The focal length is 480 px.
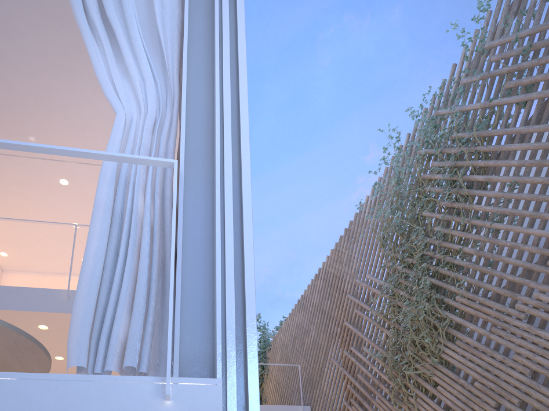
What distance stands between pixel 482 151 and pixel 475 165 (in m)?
0.08

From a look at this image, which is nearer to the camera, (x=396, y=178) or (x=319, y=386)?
(x=396, y=178)

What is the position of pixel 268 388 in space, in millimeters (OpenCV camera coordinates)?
(-83, 2467, 6383)

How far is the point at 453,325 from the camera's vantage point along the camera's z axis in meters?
2.87

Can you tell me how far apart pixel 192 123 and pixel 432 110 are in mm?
2897

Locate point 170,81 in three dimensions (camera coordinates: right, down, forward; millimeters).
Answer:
(-285, -313, 1521)

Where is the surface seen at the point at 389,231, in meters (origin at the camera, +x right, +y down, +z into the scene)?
(0.90, 0.20, 3.90)

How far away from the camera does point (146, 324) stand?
998 mm

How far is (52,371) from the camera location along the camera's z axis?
11.2ft

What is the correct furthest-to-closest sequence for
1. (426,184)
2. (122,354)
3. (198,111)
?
(426,184)
(198,111)
(122,354)

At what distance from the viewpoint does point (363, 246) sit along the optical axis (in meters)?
4.44

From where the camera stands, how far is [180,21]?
168cm

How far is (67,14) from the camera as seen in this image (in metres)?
2.93

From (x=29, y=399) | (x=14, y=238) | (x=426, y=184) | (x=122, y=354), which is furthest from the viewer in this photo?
(x=14, y=238)

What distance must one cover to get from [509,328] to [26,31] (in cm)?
294

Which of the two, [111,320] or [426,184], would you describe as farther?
[426,184]

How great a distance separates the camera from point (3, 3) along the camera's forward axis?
9.45 feet

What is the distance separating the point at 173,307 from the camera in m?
1.07

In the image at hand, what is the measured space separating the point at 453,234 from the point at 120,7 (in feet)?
7.31

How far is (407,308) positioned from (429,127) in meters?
1.27

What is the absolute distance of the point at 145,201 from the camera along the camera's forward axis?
3.93 ft

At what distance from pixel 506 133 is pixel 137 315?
8.33 ft

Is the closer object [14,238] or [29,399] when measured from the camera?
[29,399]
